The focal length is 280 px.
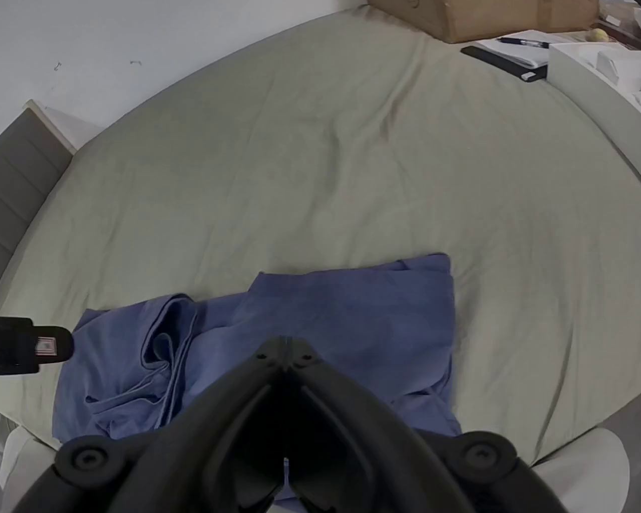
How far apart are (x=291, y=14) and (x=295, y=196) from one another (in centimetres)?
92.1

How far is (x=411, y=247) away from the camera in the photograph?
0.243 m

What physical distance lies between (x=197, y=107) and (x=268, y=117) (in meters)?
0.289

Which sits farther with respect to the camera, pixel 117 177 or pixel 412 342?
pixel 117 177

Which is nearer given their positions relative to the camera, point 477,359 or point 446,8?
point 477,359

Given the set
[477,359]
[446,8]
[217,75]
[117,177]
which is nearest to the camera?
[477,359]

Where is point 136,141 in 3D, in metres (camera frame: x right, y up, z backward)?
(-0.497, 0.307, -0.621)

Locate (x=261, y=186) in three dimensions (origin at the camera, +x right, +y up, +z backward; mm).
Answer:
(-73, 87, -342)

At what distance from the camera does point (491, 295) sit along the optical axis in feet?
0.656

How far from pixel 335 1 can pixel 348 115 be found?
812 millimetres

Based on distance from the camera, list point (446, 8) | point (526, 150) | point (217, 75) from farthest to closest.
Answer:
point (217, 75) → point (446, 8) → point (526, 150)

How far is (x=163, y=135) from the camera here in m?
0.562

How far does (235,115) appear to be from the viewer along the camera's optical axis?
1.584 ft

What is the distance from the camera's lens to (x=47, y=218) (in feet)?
1.993

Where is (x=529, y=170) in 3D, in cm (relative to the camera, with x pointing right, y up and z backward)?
(22.1, 8.0, -23.9)

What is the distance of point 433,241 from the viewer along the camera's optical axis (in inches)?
9.38

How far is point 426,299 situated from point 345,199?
0.454 feet

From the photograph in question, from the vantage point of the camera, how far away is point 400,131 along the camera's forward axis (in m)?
0.321

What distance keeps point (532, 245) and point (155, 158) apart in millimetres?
635

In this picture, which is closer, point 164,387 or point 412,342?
point 412,342

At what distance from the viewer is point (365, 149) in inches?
12.63

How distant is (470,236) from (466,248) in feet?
0.040

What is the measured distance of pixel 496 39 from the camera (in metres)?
0.373
